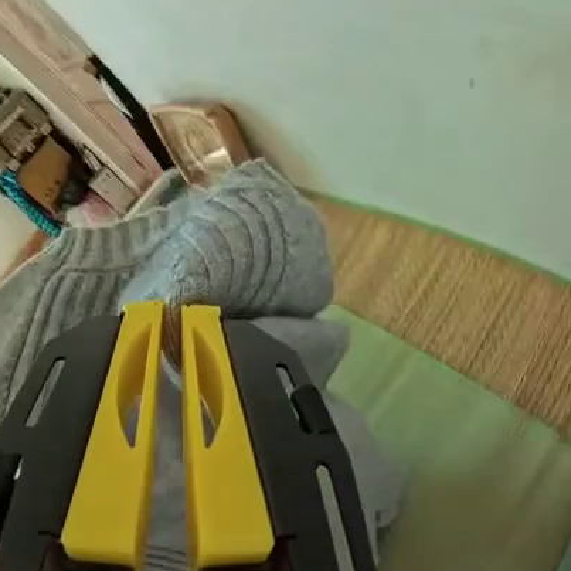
Question: Tell me the distance from the viewpoint to the spot at [458, 121].
Answer: about 63.9 cm

Question: Tell me the distance from the viewpoint to the spot at [20, 142].
Answer: about 187.4 cm

Question: Tell me the distance from the viewpoint to the spot at [352, 257].
Answer: about 96.1 cm

Question: Tell me the distance from the viewpoint to the spot at [167, 105].
Answer: about 111.7 cm

Question: Tell me the distance from the viewpoint to the spot at [459, 479].
Answer: about 62.3 cm

Question: Tell me the distance from the viewpoint to the spot at [481, 394].
Answer: about 68.7 cm

Question: What distance separates the spot at [274, 7] from the camera?
Answer: about 65.5 cm

